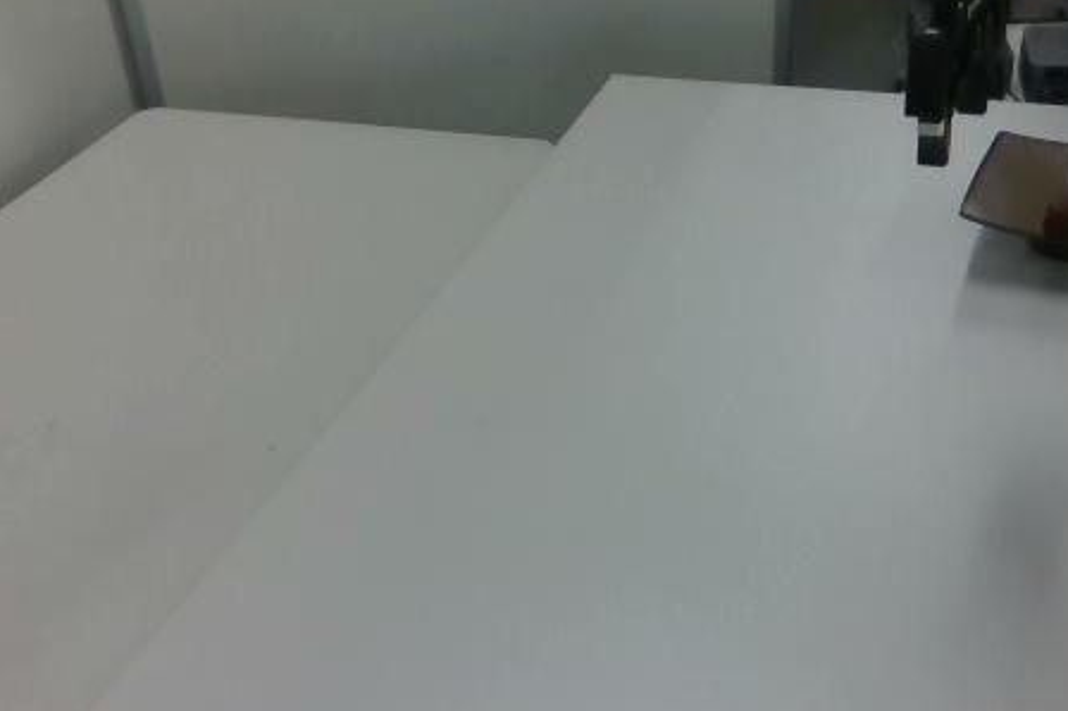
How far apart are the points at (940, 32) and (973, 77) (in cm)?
13.0
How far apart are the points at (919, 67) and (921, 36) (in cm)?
2.1
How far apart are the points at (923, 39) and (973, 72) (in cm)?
13.0
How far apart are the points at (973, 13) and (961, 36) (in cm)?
2.6
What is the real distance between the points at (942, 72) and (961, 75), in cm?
3.4
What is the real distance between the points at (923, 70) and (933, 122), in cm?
4.6
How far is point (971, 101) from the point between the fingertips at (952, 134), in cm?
4.4
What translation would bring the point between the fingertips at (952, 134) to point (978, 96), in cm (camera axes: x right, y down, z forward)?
2.5, -3.3, 1.8
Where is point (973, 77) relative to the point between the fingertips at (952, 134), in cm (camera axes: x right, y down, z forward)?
2.0, -4.6, 1.2
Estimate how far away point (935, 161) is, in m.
1.051
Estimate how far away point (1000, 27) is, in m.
1.085
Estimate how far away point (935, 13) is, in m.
1.001
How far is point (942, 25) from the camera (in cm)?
100.2
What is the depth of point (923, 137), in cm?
103.8
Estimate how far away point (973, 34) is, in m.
1.013
